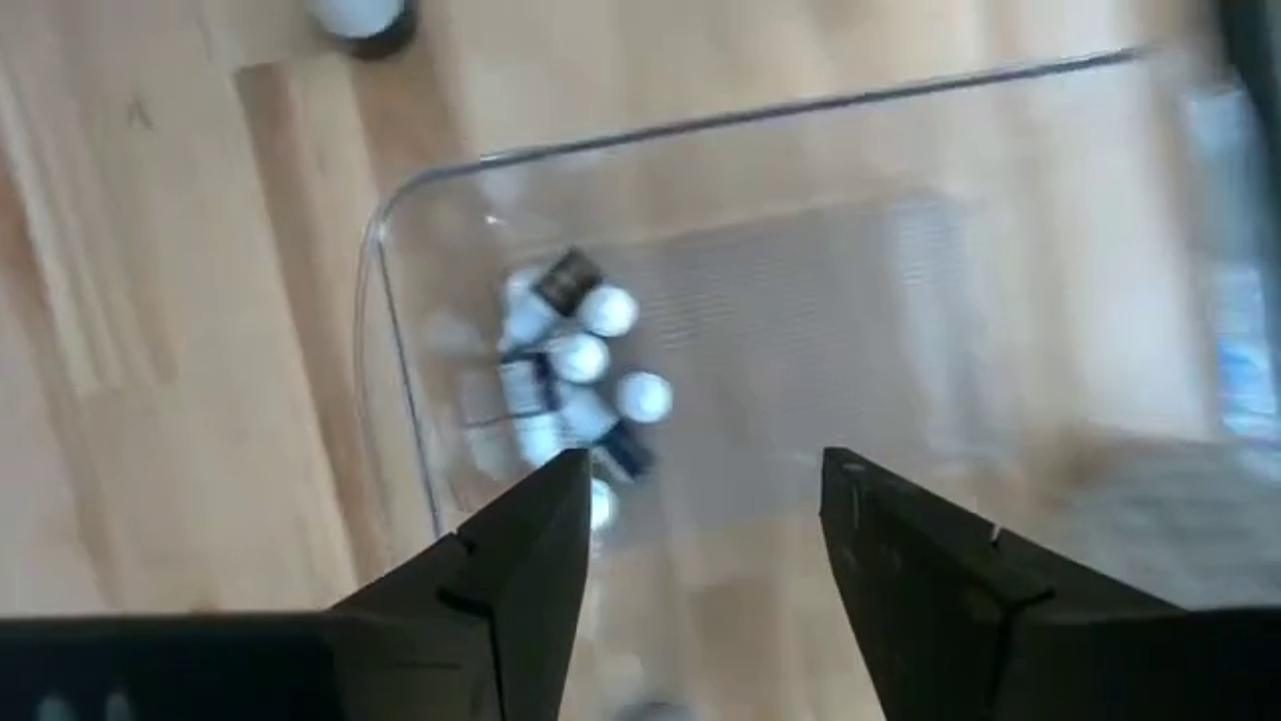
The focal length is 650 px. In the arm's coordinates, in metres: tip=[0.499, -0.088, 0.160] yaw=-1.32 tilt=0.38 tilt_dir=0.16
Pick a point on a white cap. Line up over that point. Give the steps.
White cap: at (643, 401)
Spot straight below the gripper: (660, 415)
Error right in the image ≈ -0.007 m
Error up in the image ≈ 0.007 m
Image right, in the arm's axes = (cos(yaw), sin(yaw)) = (cos(-1.32), sin(-1.32)) = (0.248, -0.969)
Image up, in the arm's axes = (-sin(yaw), cos(yaw)) = (0.969, 0.248)
Move = error right * image right + error up * image up = -0.007 * (0.248, -0.969) + 0.007 * (0.969, 0.248) = (0.005, 0.009) m
Goal = tip + move = (0.499, -0.088) + (0.005, 0.009) = (0.504, -0.079) m
Distance to move = sqrt(0.005^2 + 0.009^2) = 0.010 m
Lined up before moving (within 0.02 m)? 0.010 < 0.02, so yes
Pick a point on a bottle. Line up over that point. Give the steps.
Bottle: at (375, 41)
Spot straight below the gripper: (660, 415)
Error right in the image ≈ -0.112 m
Error up in the image ≈ 0.147 m
Image right, in the arm's axes = (cos(yaw), sin(yaw)) = (cos(-1.32), sin(-1.32)) = (0.248, -0.969)
Image up, in the arm's axes = (-sin(yaw), cos(yaw)) = (0.969, 0.248)
Move = error right * image right + error up * image up = -0.112 * (0.248, -0.969) + 0.147 * (0.969, 0.248) = (0.115, 0.145) m
Goal = tip + move = (0.499, -0.088) + (0.115, 0.145) = (0.614, 0.057) m
Distance to move = sqrt(0.115^2 + 0.145^2) = 0.185 m
Lined up before moving (within 0.02 m)? 0.185 >= 0.02, so no
